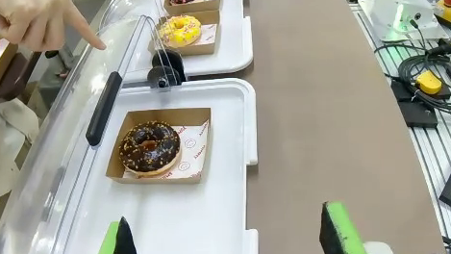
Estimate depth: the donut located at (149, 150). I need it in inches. 19.9 inches
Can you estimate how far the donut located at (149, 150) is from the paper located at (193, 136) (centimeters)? 7.7 centimeters
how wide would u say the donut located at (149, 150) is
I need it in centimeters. 9.1 centimeters
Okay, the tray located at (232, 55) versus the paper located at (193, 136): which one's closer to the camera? The paper
